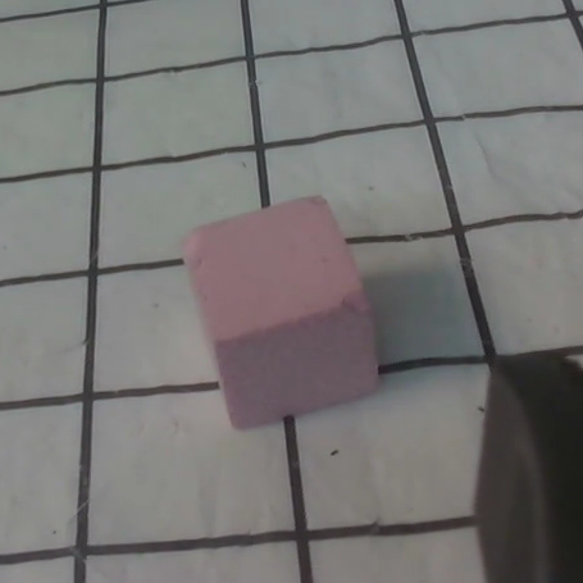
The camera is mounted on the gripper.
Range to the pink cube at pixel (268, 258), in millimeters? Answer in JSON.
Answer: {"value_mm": 258}
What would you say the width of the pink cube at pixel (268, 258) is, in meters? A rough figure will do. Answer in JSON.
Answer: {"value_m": 0.03}
